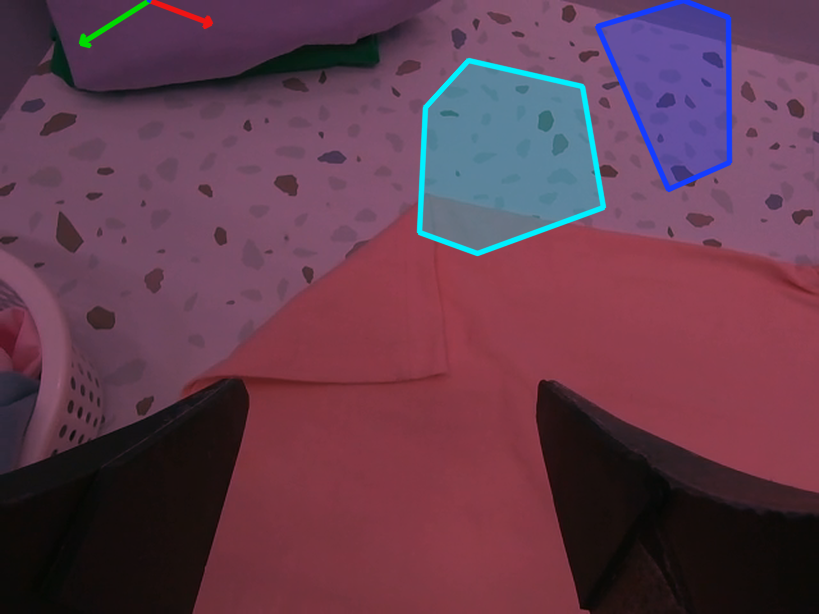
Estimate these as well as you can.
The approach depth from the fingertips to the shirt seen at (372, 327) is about 12 cm.
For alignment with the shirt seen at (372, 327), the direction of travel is left.
